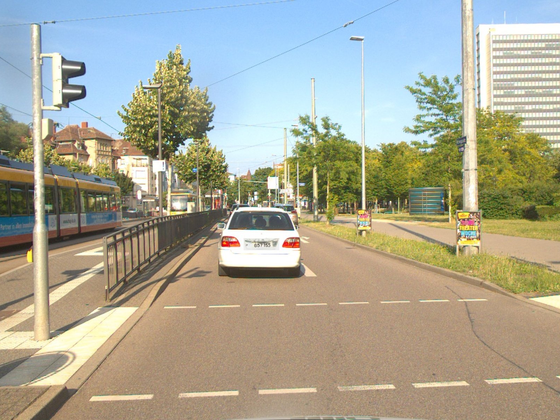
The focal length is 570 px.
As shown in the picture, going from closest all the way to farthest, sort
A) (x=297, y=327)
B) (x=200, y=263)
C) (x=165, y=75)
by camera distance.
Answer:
(x=297, y=327) < (x=200, y=263) < (x=165, y=75)

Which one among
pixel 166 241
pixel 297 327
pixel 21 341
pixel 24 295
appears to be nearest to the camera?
pixel 21 341

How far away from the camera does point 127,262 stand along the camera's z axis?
1062 cm

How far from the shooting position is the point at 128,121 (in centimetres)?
1920

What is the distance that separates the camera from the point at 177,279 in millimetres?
11824

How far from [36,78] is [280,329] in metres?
4.04

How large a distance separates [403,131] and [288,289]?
26.4 metres

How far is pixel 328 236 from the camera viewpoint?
1139 inches

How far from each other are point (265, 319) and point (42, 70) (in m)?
4.08

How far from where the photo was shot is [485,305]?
853 cm

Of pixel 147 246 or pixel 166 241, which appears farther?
pixel 166 241

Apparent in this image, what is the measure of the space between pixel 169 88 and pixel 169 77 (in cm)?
35

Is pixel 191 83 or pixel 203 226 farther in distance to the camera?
pixel 203 226

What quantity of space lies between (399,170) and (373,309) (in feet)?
221

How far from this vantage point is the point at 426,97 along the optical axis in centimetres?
3448

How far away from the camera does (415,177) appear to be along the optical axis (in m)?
75.6

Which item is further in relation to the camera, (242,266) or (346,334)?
(242,266)

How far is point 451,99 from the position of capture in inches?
1287

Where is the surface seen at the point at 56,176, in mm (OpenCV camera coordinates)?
(-10320, -1468, 26638)

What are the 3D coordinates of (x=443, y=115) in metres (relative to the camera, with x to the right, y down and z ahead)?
(9.91, -5.44, 33.74)

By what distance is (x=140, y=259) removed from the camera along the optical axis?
11.8 metres

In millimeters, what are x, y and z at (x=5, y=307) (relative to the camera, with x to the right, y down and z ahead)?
(-4109, 1390, 8665)

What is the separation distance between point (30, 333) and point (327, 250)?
13758mm
